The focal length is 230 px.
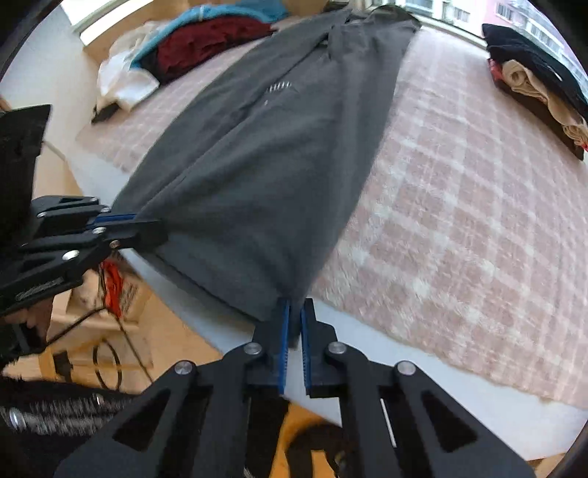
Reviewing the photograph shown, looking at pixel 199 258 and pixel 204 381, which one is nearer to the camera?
pixel 204 381

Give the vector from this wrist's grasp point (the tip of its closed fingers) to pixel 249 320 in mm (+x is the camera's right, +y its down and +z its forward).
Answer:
(-32, 14, 18)

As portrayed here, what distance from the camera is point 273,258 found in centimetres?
14.6

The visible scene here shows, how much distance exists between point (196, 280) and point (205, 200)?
5.8 centimetres

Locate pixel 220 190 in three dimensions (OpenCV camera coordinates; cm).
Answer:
(-5.4, -4.2, 15.7)

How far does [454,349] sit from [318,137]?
0.616 feet

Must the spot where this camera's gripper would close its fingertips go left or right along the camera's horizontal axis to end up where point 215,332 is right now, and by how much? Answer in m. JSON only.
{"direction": "left", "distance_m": 0.058}

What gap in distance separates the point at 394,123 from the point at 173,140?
0.763ft

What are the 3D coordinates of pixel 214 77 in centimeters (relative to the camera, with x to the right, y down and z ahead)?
(-12.4, -26.4, 26.3)

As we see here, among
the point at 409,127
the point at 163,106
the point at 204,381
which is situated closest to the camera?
the point at 204,381

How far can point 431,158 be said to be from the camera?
0.510ft

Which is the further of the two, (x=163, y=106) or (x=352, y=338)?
(x=163, y=106)

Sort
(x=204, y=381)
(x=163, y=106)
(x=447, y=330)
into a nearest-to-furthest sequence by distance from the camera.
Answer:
(x=204, y=381) < (x=447, y=330) < (x=163, y=106)

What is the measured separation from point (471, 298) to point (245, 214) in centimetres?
17.1

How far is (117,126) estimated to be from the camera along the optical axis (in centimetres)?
28.7

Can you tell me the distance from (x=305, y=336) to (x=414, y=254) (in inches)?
3.57

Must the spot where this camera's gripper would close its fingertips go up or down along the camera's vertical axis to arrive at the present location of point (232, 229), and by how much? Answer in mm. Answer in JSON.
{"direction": "up", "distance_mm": 48}

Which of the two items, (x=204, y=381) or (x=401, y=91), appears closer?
(x=204, y=381)

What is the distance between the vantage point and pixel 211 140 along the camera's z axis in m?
0.20

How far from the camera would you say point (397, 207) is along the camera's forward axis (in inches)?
5.76

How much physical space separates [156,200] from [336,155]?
0.469 ft

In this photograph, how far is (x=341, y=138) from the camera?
0.535ft

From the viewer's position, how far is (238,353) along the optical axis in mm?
76

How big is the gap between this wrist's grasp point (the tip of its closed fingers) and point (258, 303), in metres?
0.02

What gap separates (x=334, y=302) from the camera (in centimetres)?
13.7

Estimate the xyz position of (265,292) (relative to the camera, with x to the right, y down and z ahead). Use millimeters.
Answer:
(-18, 29, 139)

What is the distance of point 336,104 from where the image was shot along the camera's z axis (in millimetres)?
178
